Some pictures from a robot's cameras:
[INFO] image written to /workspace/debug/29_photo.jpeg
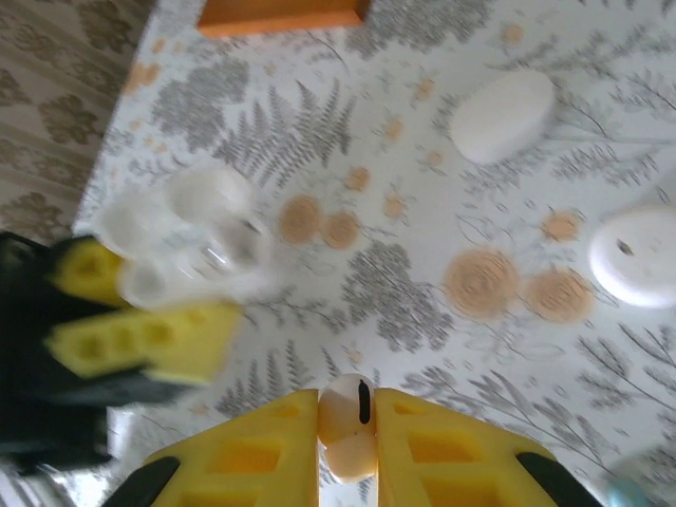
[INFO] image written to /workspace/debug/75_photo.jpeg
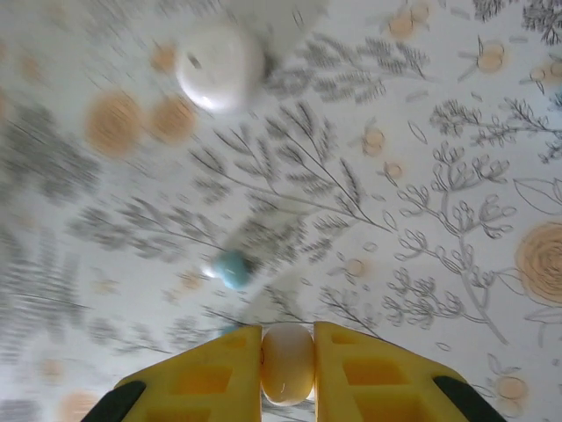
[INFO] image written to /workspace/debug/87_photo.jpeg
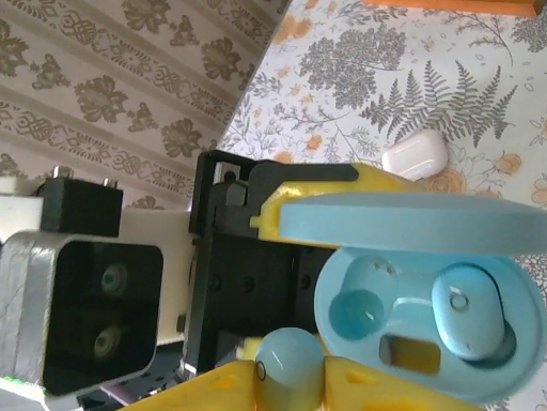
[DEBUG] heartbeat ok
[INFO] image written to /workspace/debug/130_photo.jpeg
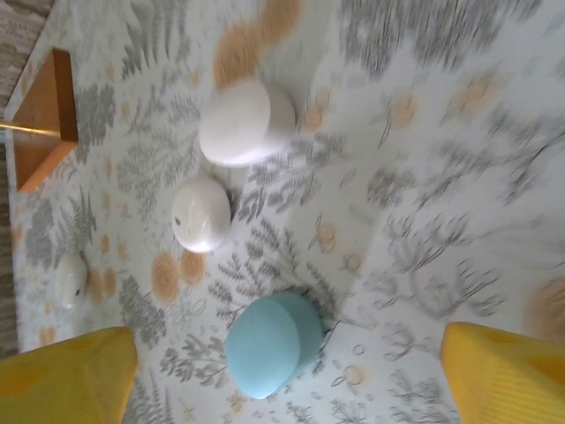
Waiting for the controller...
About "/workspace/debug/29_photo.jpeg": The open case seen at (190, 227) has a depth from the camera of 14.3cm.
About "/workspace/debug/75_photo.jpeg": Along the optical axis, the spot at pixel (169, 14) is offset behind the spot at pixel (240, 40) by 3.2cm.
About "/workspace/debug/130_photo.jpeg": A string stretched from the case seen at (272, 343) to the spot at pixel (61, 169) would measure 41.3cm.
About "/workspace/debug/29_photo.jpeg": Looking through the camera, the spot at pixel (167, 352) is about 14.7cm away.
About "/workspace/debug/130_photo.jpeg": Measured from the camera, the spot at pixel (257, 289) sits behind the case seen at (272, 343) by 4.4cm.
